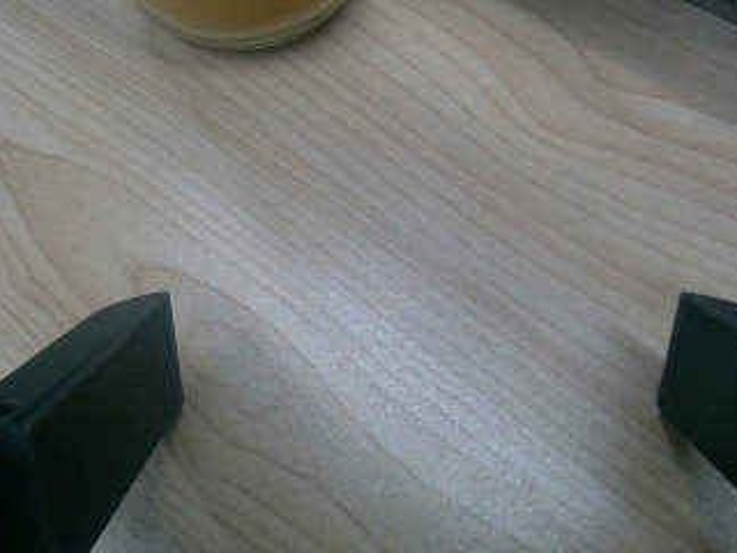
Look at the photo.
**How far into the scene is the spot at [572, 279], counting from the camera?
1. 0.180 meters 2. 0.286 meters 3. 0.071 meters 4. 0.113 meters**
4. 0.113 meters

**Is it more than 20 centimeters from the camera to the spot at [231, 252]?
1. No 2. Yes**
1. No

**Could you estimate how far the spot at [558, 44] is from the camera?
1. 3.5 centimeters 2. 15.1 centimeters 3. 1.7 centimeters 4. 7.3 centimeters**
2. 15.1 centimeters

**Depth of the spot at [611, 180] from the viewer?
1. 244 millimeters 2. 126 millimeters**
2. 126 millimeters

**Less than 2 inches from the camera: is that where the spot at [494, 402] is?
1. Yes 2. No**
2. No

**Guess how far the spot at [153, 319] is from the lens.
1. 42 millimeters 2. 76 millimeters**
2. 76 millimeters

